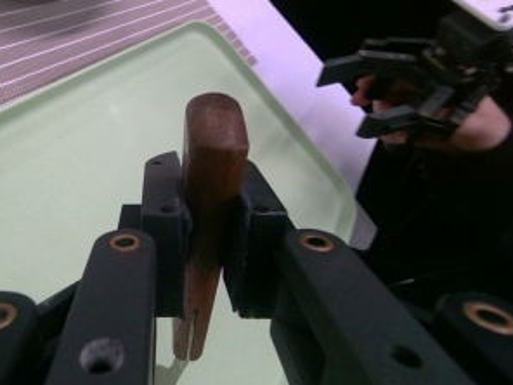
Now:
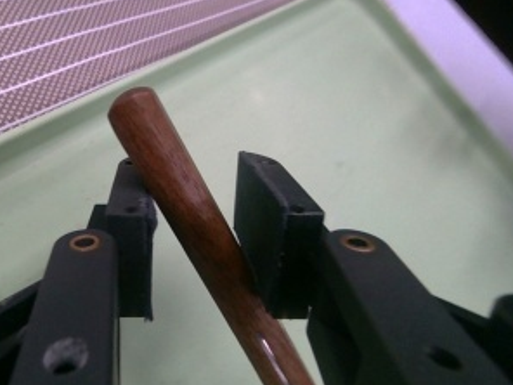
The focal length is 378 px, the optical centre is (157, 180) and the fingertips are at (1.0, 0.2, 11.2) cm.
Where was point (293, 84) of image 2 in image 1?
[145, 99]
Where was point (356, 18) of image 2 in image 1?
[204, 48]
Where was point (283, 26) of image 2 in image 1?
[140, 58]
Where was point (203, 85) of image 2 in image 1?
[74, 103]
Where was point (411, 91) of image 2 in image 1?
[246, 102]
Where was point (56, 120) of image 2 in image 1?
out of view
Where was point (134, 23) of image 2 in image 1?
[24, 61]
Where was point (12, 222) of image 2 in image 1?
out of view
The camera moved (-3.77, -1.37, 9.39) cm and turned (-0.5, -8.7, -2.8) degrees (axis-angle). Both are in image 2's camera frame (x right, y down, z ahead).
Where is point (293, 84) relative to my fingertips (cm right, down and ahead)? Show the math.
In image 1: (145, 99)
Lens distortion: small
Without the rotation = (145, 99) rotated by (0.5, 8.7, 2.8) degrees = (207, 96)
Shift in x = 207 - 293 = -86 px
Pixels from centre = 207 - 157 = 50 px
Depth = (focal length · move right - pixels from centre · move ahead) / shift = (378 · (-3.77) - 50 · 9.39) / (-86) = (-1425.06 - 469.5) / (-86) = -1894.56 / (-86) = 22.0 cm
Right of the camera = (x - centre x) · depth / focal length = (293 - 157) · 22.0 / 378 = 7.9 cm
Down from the camera = (y - centre y) · depth / focal length = (84 - 180) · 22.0 / 378 = -5.6 cm
Offset = (right, down, depth) - fingertips = (7.9, -5.6, 22.0) - (1.0, 0.2, 11.2) = (6.9, -5.8, 10.8) cm
Between the fingers? no
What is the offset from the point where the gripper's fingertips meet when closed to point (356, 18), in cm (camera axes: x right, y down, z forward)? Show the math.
In image 1: (204, 48)
Lens distortion: small
Without the rotation = (204, 48) rotated by (0.5, 8.7, 2.8) degrees = (271, 44)
Shift in x = 271 - 356 = -85 px
Pixels from centre = 271 - 157 = 114 px
Depth = (focal length · move right - pixels from centre · move ahead) / shift = (378 · (-3.77) - 114 · 9.39) / (-85) = (-1425.06 - 1070.46) / (-85) = -2495.52 / (-85) = 29.4 cm
Right of the camera ≈ 15.6 cm
Down from the camera ≈ -12.8 cm
Offset = (right, down, depth) - fingertips = (15.6, -12.8, 29.4) - (1.0, 0.2, 11.2) = (14.6, -13.0, 18.2) cm
Between the fingers? no
